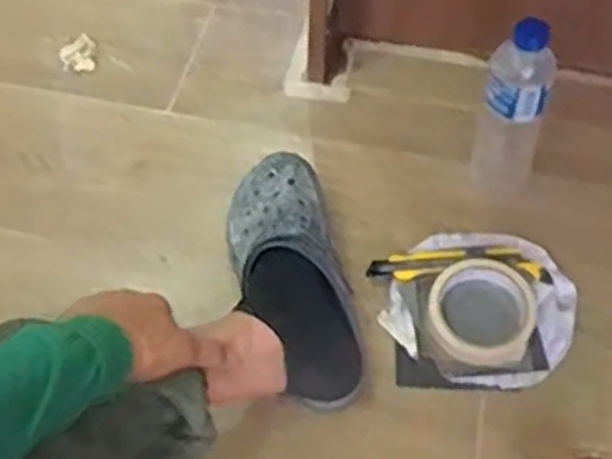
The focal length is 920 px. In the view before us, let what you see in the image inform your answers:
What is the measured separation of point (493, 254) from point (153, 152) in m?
0.382

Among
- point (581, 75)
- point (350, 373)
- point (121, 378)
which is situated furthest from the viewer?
point (581, 75)

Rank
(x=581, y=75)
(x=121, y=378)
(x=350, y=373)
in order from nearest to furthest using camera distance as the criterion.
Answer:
1. (x=121, y=378)
2. (x=350, y=373)
3. (x=581, y=75)

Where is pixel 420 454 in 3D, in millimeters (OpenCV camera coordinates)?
(99, 195, 814)

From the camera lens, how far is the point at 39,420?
0.563m

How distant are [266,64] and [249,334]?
435 millimetres

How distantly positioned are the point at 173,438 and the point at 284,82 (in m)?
0.489

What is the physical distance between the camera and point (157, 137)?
1022mm

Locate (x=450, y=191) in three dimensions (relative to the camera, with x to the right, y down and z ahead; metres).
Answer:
(0.150, -0.040, 0.967)

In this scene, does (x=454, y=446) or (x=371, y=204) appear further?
(x=371, y=204)

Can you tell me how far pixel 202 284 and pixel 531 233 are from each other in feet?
1.119

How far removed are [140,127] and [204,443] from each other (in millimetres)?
421

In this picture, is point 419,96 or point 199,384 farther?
point 419,96

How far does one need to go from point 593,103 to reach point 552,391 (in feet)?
1.164

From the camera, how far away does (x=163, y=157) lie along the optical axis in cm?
100.6

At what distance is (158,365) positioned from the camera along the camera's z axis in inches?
26.63

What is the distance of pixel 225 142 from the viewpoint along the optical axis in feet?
3.338

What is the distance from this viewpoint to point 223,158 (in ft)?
3.291

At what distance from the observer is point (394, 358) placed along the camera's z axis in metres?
0.861

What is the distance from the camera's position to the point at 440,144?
1010 mm

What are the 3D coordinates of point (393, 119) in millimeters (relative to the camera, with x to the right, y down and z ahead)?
(98, -124, 1034)

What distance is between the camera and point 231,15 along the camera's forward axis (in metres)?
1.156
